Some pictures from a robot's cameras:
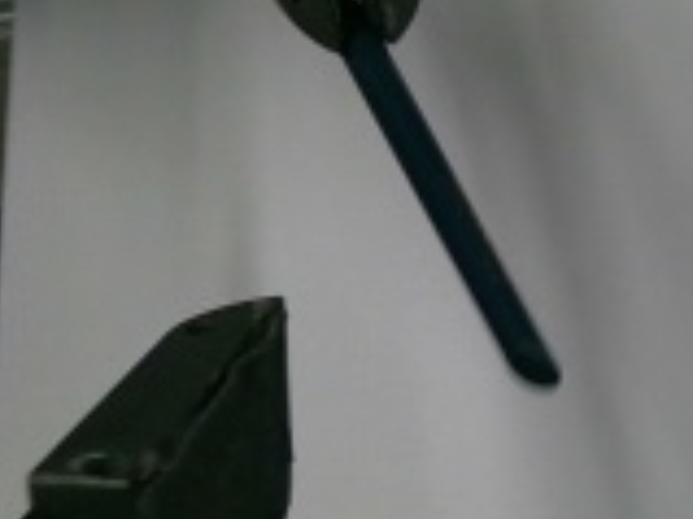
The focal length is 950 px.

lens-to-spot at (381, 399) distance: 24.5 cm
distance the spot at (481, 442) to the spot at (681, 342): 6.0 cm
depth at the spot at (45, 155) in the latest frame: 30.4 cm
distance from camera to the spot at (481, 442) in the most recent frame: 23.5 cm
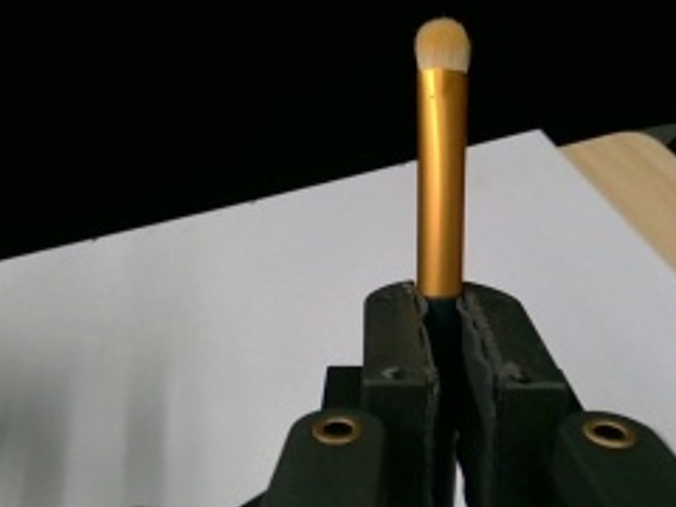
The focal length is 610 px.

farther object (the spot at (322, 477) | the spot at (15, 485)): the spot at (15, 485)
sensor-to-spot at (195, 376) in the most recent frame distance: 37.5 cm
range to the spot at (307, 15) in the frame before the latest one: 16.4 cm
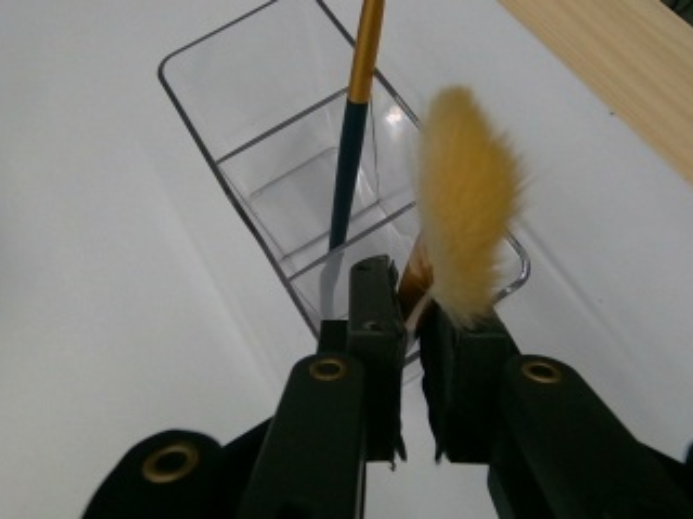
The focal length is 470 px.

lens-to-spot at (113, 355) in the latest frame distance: 23.6 cm
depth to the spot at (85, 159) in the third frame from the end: 30.1 cm
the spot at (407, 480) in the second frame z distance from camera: 7.2 cm
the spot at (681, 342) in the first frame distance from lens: 24.1 cm
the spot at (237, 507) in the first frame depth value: 8.3 cm
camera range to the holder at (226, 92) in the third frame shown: 17.9 cm
